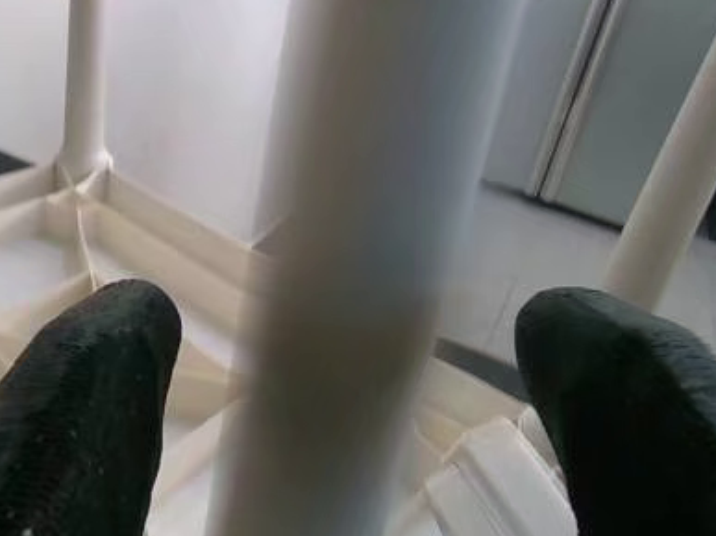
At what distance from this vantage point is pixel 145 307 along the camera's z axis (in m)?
0.096

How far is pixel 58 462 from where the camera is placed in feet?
0.212

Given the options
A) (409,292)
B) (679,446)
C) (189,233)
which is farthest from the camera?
(189,233)

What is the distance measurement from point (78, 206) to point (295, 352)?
0.556 meters

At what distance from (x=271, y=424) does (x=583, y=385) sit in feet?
0.135

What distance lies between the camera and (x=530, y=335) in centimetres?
9.9

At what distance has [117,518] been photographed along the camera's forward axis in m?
0.076

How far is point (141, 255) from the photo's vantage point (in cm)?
58.8

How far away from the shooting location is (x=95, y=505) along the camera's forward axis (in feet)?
0.227

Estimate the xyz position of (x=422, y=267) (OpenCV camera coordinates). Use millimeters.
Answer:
(8, 0, 93)

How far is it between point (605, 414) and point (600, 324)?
0.034 feet

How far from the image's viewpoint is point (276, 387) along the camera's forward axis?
0.099 meters

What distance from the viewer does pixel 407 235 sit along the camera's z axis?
0.090 metres

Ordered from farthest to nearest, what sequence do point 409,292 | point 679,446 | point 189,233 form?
1. point 189,233
2. point 409,292
3. point 679,446

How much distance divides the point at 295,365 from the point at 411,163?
1.18 inches

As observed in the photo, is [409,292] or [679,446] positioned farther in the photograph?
[409,292]

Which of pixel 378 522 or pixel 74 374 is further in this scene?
pixel 378 522

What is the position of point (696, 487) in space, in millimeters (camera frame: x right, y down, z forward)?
(29, 19, 70)

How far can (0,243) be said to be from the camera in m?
0.565

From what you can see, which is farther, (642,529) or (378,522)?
(378,522)

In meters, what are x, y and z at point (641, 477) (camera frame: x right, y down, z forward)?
(0.027, 0.020, 0.078)

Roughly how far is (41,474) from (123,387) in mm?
19

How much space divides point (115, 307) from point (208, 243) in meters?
0.511
